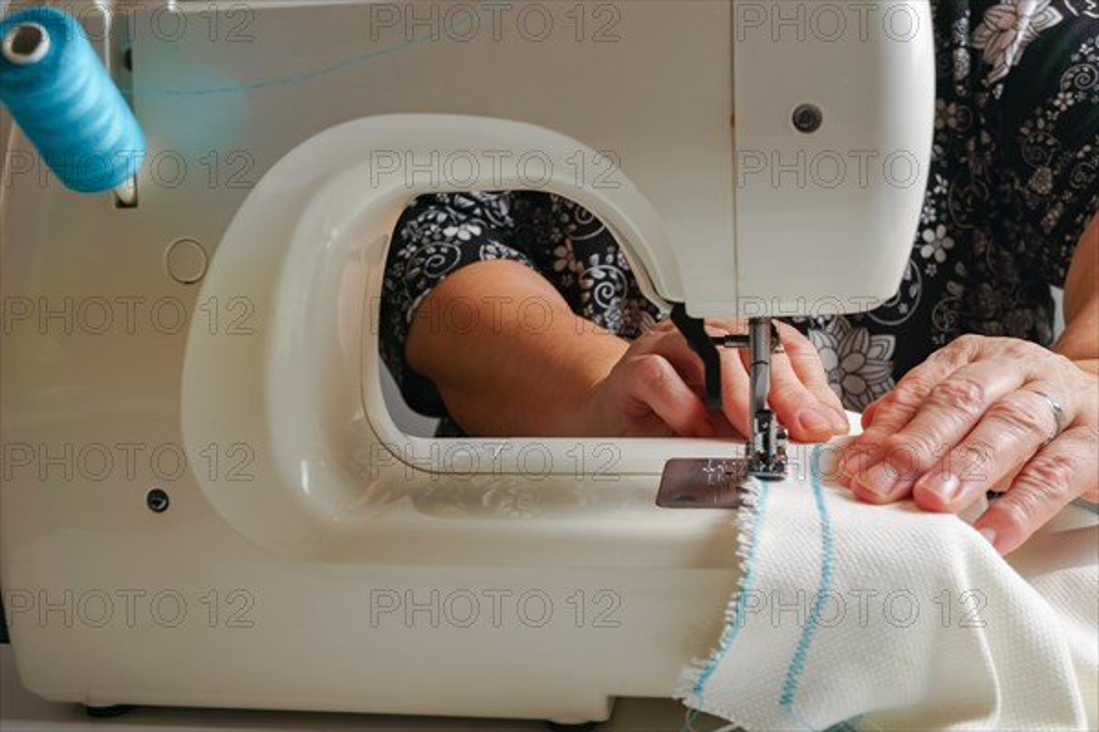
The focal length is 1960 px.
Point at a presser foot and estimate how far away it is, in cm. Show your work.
Pixel: (766, 447)
Edges: (766, 410), (768, 478)
Size in pixels = √((768 - 766)² + (478 - 410)²) = 68 px
Actual size ≈ 2.6 cm
Depth = focal length · actual size / size in pixels = 1960 · 2.6 / 68 = 74.9 cm
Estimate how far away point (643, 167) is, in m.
0.697
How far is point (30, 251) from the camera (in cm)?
74.8
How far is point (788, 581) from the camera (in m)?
0.686
